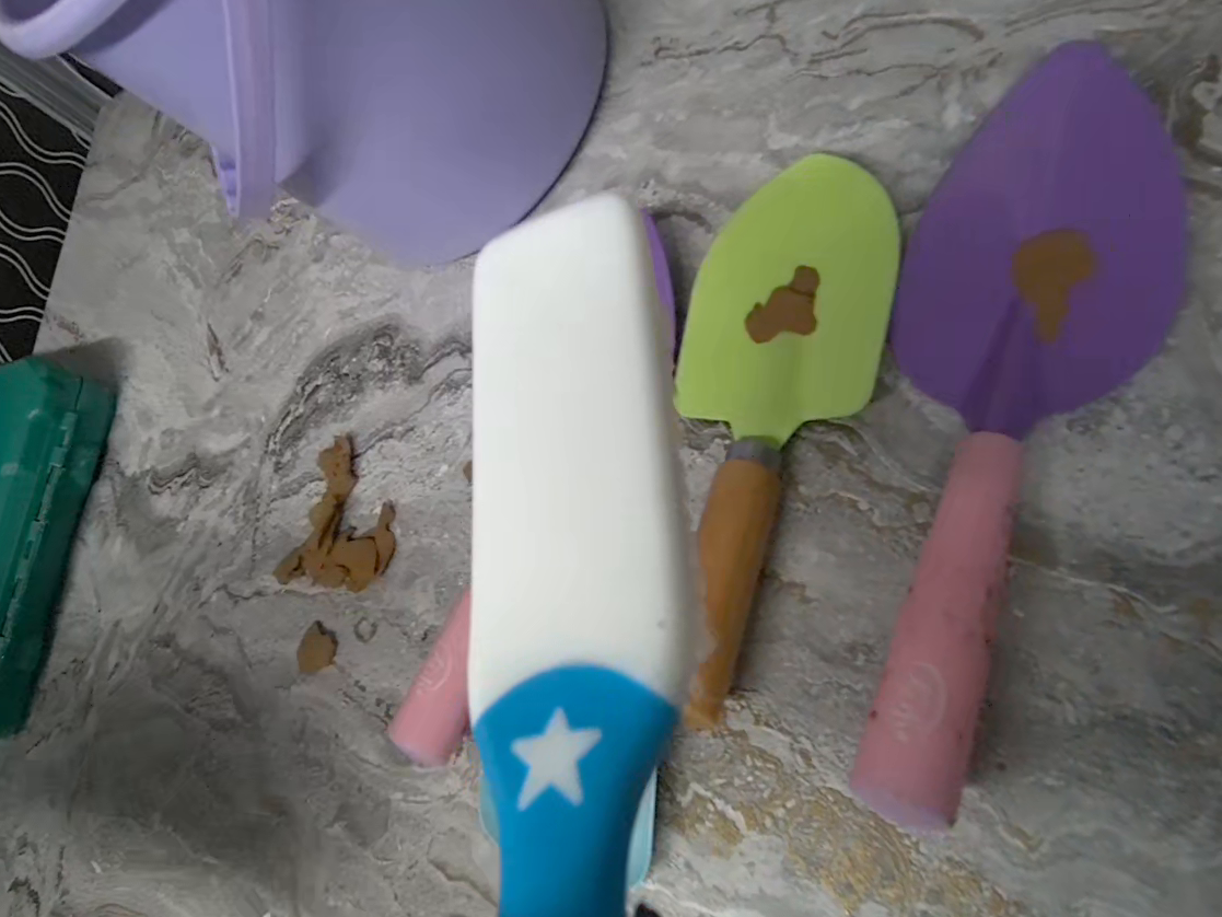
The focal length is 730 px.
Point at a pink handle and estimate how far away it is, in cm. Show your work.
Location: (917, 733)
Edge pixels: (896, 823), (996, 433)
Span in pixels = √((996 - 896)² + (823 - 433)²) = 403 px
Physical span ≈ 10.5 cm
Depth = focal length × physical span / span in pixels = 730 × 10.5 / 403 = 19.0 cm
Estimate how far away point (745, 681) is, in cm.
24.4
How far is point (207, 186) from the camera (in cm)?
54.0
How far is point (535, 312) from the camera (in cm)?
12.6
